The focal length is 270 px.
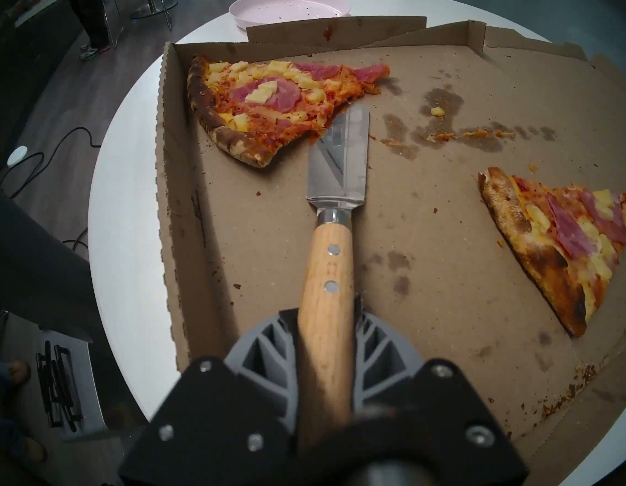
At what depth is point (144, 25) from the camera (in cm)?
223.0

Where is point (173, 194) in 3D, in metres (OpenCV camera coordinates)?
(-0.081, -0.028, 0.152)

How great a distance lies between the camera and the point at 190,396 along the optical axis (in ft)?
0.209

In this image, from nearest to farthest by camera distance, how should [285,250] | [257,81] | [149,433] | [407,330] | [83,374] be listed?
1. [149,433]
2. [407,330]
3. [285,250]
4. [257,81]
5. [83,374]

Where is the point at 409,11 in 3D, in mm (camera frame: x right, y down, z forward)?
(177, -428, 421)

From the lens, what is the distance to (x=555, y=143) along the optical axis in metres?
0.241

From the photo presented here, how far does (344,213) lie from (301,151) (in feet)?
0.312

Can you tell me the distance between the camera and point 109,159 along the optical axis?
222mm

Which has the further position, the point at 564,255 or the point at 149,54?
the point at 149,54

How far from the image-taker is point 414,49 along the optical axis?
327 mm

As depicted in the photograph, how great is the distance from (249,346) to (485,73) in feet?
1.375

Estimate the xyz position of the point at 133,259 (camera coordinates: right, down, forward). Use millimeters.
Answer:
(-123, 11, 175)

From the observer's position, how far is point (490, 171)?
0.189 m

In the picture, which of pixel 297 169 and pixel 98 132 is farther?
pixel 98 132

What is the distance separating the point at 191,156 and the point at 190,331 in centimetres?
15.7

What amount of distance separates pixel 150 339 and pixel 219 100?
211 millimetres

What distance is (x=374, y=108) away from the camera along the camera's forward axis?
0.829 feet

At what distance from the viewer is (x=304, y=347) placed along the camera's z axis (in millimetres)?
92

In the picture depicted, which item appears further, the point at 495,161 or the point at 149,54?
the point at 149,54

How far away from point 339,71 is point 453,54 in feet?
0.645

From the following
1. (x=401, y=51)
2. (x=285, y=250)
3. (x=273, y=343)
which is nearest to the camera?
(x=273, y=343)

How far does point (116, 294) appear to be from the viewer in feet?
0.530

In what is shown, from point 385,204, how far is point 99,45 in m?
3.225
